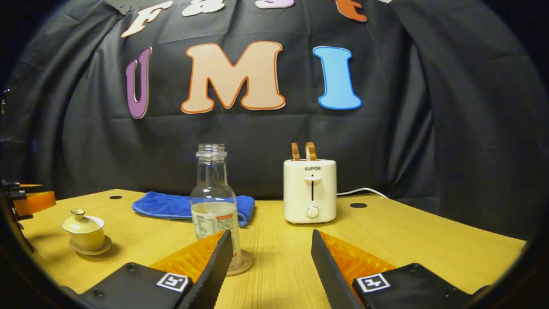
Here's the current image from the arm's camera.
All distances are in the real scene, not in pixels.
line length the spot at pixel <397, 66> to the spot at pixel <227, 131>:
64.8 cm
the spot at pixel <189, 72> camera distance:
52.8 cm
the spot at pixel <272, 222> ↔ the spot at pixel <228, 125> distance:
33.9 cm
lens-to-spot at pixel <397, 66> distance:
49.1 cm
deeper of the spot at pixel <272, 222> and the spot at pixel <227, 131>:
the spot at pixel <227, 131>
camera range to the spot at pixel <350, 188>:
54.9 cm
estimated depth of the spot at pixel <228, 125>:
54.2 cm
